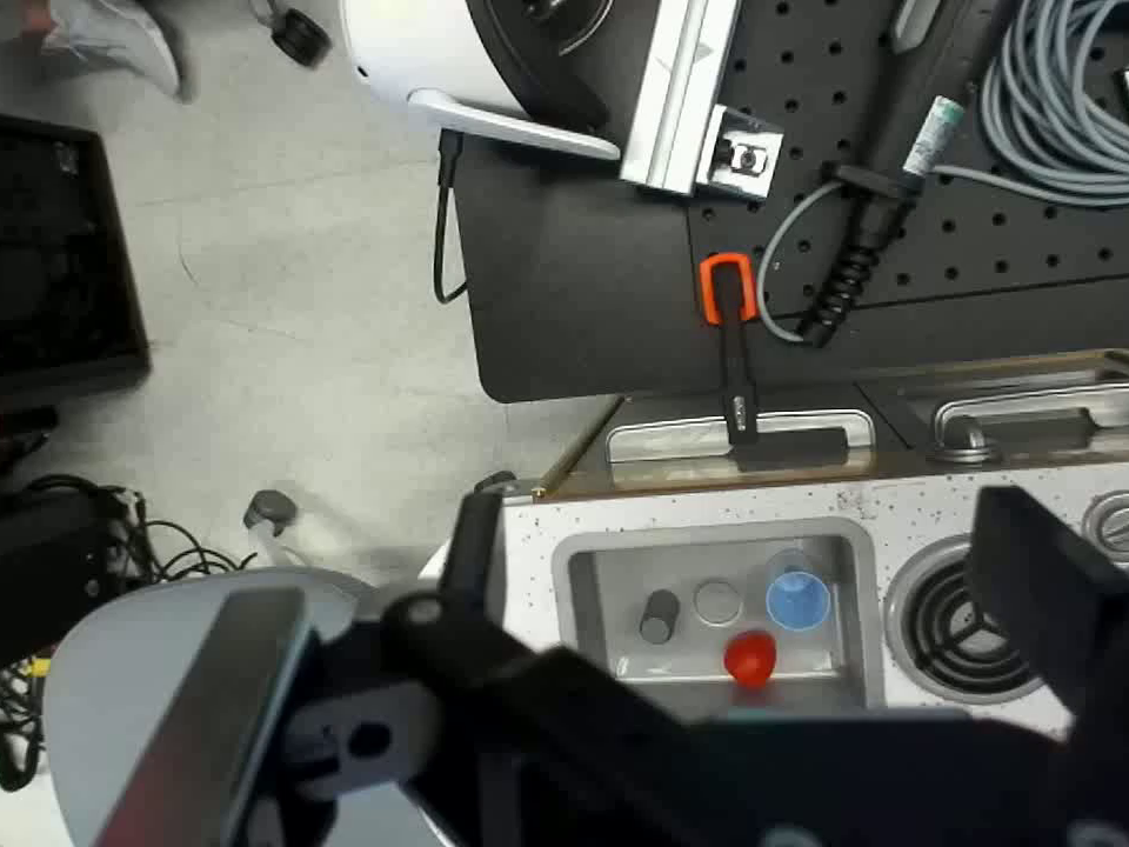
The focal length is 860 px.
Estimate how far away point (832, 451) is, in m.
0.741
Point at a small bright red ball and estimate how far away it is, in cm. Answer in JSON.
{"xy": [749, 660], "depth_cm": 74.4}
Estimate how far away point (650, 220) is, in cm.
51.3
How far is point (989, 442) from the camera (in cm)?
68.4
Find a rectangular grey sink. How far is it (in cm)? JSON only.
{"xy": [707, 539], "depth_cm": 68.8}
